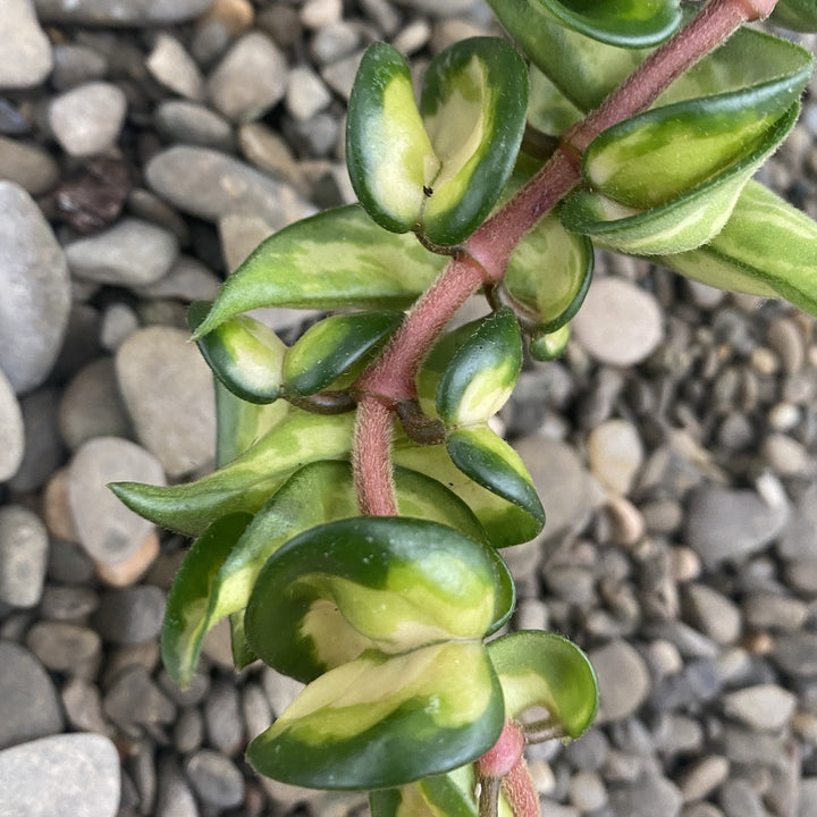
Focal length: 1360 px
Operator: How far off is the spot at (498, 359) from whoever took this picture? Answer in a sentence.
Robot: Measured from the camera, the spot at (498, 359) is 20.9 centimetres away.
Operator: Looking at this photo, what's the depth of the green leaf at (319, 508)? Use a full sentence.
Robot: The distance from the camera to the green leaf at (319, 508) comes out to 21.1 centimetres.
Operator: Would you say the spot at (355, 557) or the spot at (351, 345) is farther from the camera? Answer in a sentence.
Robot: In this photo, of the spot at (355, 557) and the spot at (351, 345), the more distant one is the spot at (351, 345).
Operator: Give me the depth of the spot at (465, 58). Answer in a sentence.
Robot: The spot at (465, 58) lies at roughly 23.4 centimetres from the camera.
